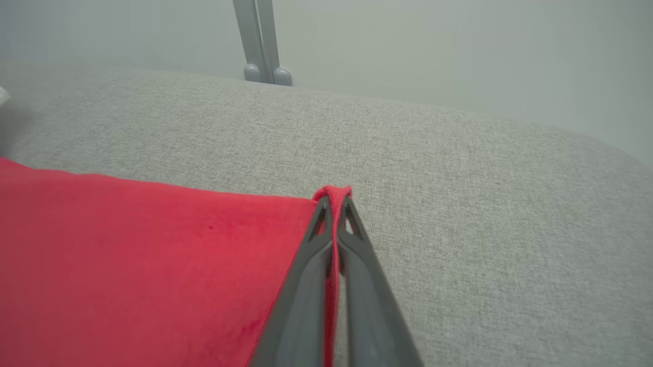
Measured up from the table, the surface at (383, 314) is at 7 centimetres.
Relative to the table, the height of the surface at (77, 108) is 0 centimetres.
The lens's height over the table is 13 centimetres.
